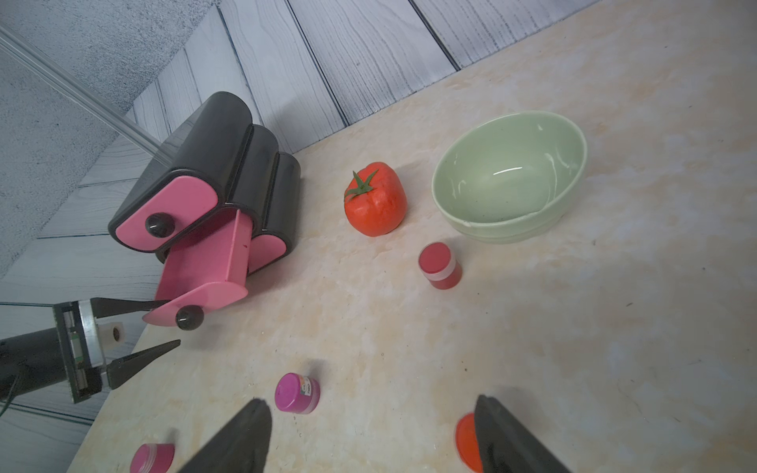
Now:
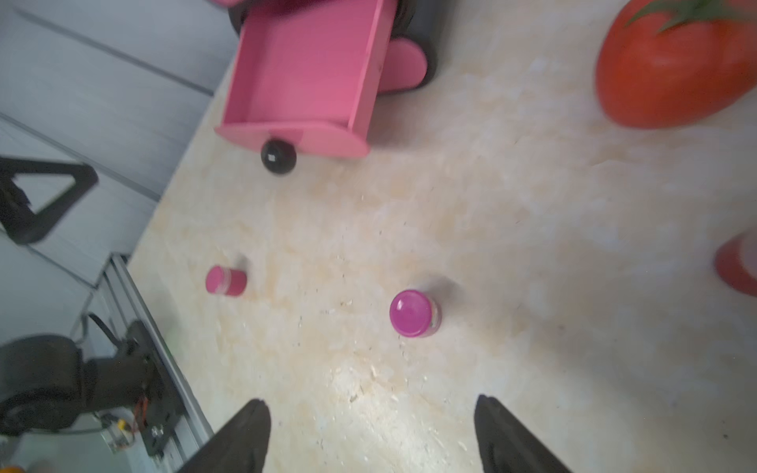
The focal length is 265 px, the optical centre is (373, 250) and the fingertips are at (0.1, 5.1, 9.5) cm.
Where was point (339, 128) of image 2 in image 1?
[219, 281]
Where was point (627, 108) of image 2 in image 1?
[369, 230]
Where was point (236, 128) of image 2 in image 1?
[160, 307]
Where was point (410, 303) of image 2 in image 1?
[286, 382]
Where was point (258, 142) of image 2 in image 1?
[174, 311]
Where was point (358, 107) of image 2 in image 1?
[231, 267]
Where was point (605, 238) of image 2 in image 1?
[388, 291]
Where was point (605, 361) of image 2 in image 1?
[406, 361]
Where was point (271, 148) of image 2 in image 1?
[182, 313]
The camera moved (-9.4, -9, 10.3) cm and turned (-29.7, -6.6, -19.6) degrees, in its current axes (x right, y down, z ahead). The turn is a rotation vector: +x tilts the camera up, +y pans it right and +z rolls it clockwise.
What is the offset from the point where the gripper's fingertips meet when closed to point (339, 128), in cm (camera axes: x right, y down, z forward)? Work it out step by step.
Same point in image 1: (219, 281)
Lens distortion: small
Without the rotation = (219, 281) rotated by (29.7, 6.6, 19.6) degrees = (264, 88)
Parallax in x = 264 - 339 = -75 px
Pixels from centre = 264 - 373 = -109 px
Depth = (focal length × move right - pixels from centre × move ahead) / parallax = (265 × (-9.4) - (-109) × 10.3) / (-75) = (-2491 - (-1122.7)) / (-75) = -1368.3 / (-75) = 18.2 cm
Right of the camera ≈ -2.4 cm
Down from the camera ≈ -7.9 cm
Offset = (right, down, depth) - fingertips = (-2.4, -7.9, 18.2) - (0.1, 5.1, 9.5) = (-2.5, -13.0, 8.7) cm
Between the fingers? no
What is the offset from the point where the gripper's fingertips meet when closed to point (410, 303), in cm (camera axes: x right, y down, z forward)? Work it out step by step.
Same point in image 1: (286, 382)
Lens distortion: small
Without the rotation = (286, 382) rotated by (29.7, 6.6, 19.6) degrees = (312, 209)
Parallax in x = 312 - 410 = -98 px
Pixels from centre = 312 - 373 = -61 px
Depth = (focal length × move right - pixels from centre × move ahead) / parallax = (265 × (-9.4) - (-61) × 10.3) / (-98) = (-2491 - (-628.3)) / (-98) = -1862.7 / (-98) = 19.0 cm
Right of the camera ≈ 2.7 cm
Down from the camera ≈ 3.5 cm
Offset = (right, down, depth) - fingertips = (2.7, 3.5, 19.0) - (0.1, 5.1, 9.5) = (2.6, -1.6, 9.5) cm
Between the fingers? no
